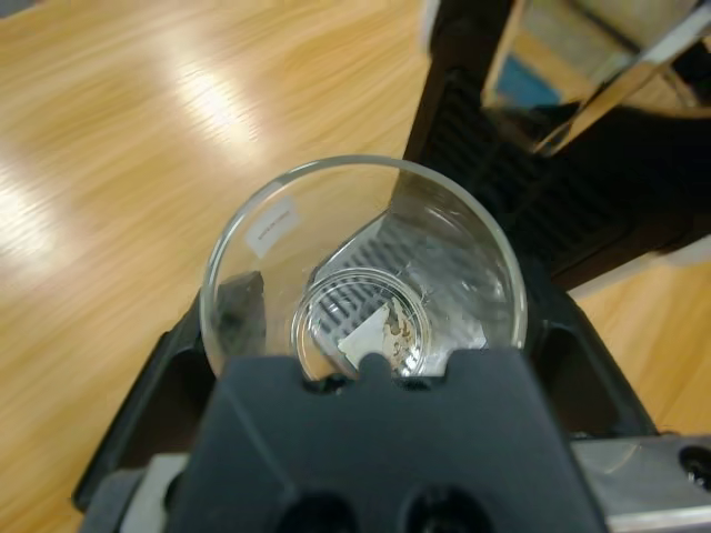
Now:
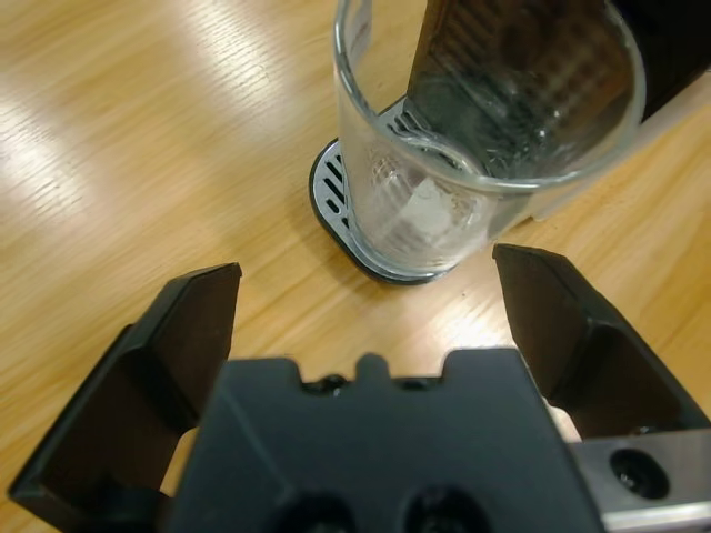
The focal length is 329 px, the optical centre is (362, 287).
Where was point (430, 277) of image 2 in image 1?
hidden
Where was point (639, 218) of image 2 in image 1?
[609, 308]
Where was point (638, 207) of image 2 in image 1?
[606, 297]
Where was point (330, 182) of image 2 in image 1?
[321, 302]
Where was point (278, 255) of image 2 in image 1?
hidden
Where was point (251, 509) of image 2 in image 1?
on the gripper
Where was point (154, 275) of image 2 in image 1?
hidden
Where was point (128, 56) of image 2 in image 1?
[122, 173]
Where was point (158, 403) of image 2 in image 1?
on the gripper
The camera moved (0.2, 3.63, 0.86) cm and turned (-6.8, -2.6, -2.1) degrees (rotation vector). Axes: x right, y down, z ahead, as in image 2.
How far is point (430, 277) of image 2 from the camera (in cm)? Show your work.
Match in image 1: hidden, so can't triangulate
Depth ≈ 15.3 cm
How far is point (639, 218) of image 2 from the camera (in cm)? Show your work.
Match in image 1: (609, 308)
Lens distortion: small
With the camera's turn undone = (609, 308) rotated by (6.8, 2.6, 2.1) degrees = (632, 279)
Disparity in y = 279 - 218 = 61 px
Pixels from centre = 279 - 287 = -8 px
Depth = (focal length · move down - pixels from centre · move ahead) / disparity = (329 · 3.63 - (-8) · 0.86) / 61 = (1194.27 - (-6.88)) / 61 = 1201.15 / 61 = 19.7 cm
